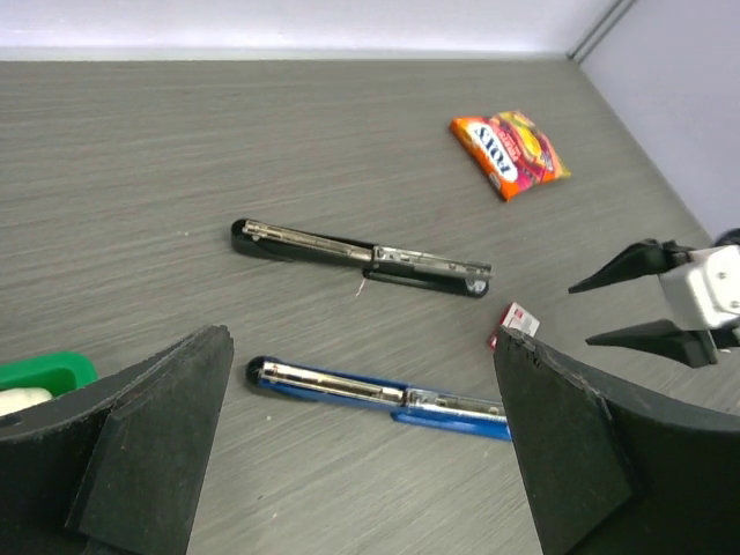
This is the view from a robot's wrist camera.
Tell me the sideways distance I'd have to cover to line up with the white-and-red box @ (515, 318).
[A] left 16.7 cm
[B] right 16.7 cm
[B]
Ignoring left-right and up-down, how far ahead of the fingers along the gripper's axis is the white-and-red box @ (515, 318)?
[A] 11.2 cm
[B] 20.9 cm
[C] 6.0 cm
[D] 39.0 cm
[B]
